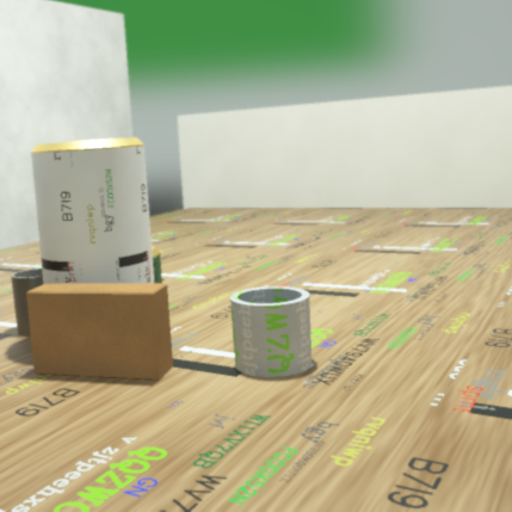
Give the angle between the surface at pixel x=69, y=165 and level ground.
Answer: 90°
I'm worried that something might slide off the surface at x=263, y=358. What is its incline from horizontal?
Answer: 89°
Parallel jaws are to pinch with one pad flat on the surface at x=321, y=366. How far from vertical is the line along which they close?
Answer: 0°
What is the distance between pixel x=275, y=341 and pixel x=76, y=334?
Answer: 10.2 centimeters
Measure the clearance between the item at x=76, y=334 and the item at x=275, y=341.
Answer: 3.2 centimeters
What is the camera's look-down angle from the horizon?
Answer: 10°
